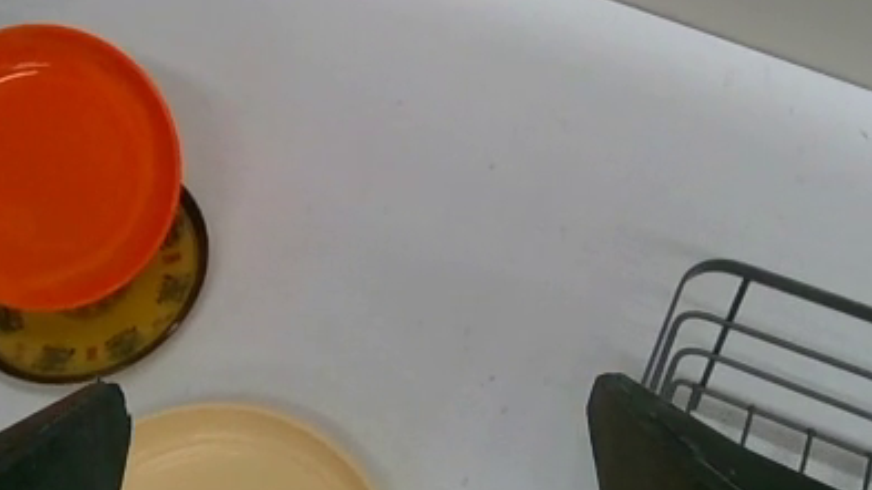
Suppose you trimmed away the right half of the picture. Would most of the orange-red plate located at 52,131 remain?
yes
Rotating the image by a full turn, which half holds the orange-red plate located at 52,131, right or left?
left
